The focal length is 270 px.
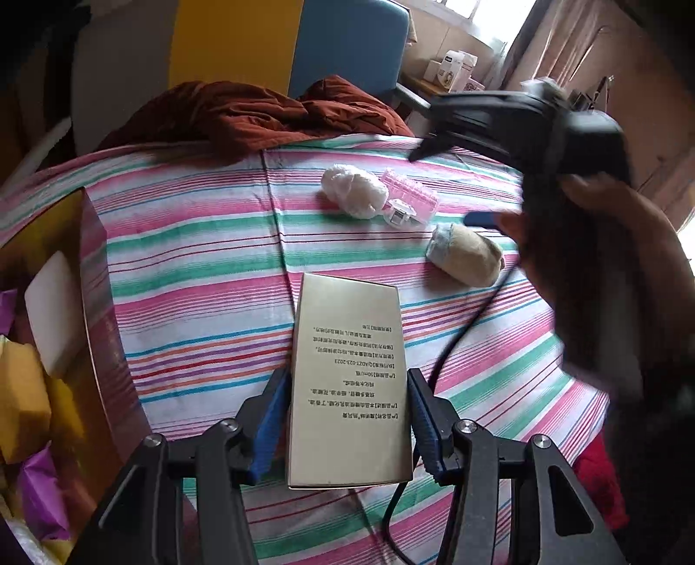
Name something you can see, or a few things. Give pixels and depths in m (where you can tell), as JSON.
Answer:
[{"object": "sock", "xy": [465, 254], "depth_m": 0.208}, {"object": "gold-lined box", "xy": [94, 278]}, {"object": "white ball", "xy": [354, 194], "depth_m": 0.225}, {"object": "roller", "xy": [411, 198], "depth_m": 0.244}, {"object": "white block", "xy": [54, 313]}, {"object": "cream printed box", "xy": [350, 374], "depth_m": 0.103}]

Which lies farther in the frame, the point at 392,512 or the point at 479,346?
the point at 479,346

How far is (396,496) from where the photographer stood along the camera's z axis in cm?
12.7

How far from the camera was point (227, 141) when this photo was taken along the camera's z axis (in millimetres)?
219

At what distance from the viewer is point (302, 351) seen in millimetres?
106

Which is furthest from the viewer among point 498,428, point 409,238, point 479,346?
point 409,238

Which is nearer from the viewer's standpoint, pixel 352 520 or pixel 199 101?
pixel 352 520

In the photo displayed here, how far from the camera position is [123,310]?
0.461ft

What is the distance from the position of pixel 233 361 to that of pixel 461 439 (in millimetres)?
129

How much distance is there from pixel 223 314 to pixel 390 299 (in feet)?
0.350

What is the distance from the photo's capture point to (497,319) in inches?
8.93

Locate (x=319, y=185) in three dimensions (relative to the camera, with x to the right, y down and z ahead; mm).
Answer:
(-26, -121, 254)

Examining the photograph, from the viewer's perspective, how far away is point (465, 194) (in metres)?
0.341

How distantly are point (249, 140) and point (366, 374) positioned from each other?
0.247 metres

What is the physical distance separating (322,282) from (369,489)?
0.392ft

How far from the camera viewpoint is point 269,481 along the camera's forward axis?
117 millimetres

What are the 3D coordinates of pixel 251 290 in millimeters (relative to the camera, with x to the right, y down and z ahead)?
(-65, -9, 175)

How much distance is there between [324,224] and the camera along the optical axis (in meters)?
0.226
